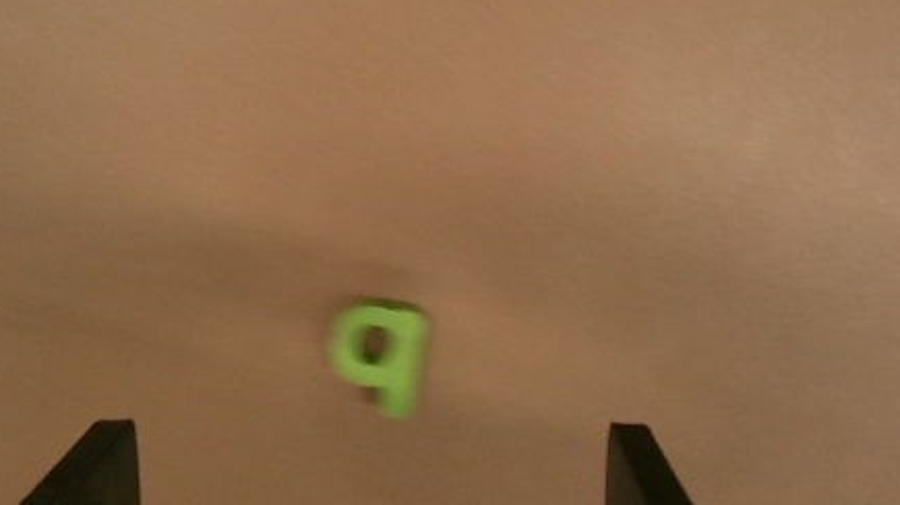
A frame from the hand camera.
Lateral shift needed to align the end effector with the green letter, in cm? 0.1 cm right
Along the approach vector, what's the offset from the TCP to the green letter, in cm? 6.4 cm
